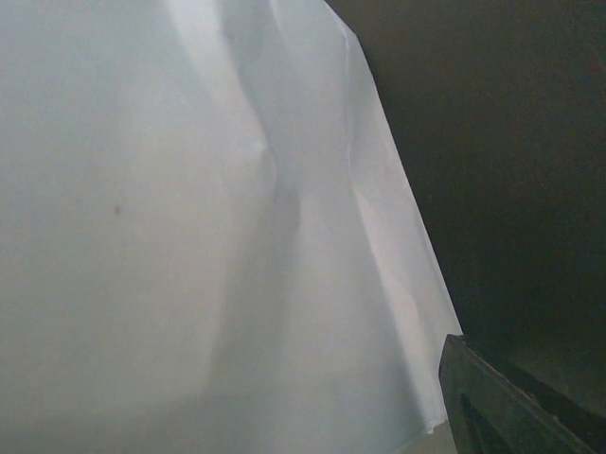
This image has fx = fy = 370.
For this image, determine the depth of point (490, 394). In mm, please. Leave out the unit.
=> 74
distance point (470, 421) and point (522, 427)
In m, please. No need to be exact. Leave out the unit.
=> 0.02
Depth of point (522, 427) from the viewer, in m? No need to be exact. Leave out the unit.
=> 0.06
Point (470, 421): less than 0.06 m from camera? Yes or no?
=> no
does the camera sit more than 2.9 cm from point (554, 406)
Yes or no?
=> yes
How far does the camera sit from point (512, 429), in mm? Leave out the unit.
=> 68
